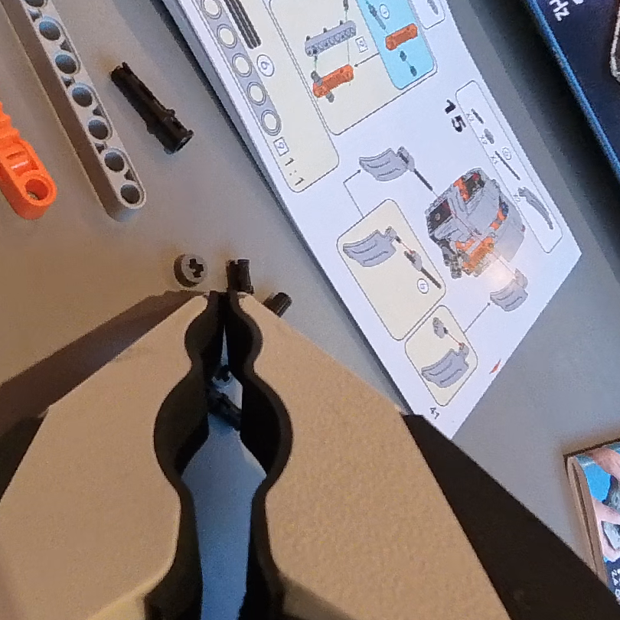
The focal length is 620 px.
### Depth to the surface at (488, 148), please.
246 millimeters

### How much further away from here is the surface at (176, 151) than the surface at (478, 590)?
84 millimeters

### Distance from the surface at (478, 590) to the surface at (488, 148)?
203 millimeters

